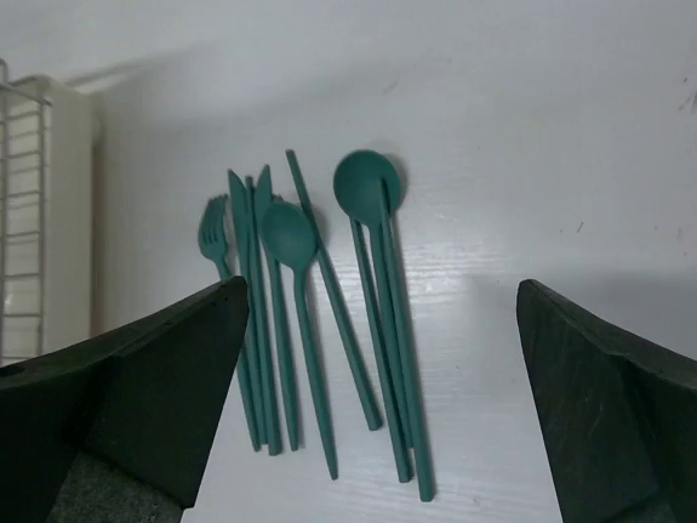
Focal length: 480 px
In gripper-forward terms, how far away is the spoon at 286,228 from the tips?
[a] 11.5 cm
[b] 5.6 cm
a

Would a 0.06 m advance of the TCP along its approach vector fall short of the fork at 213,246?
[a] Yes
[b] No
a

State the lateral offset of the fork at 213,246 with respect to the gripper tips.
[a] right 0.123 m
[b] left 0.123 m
b

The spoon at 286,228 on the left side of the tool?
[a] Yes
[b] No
a

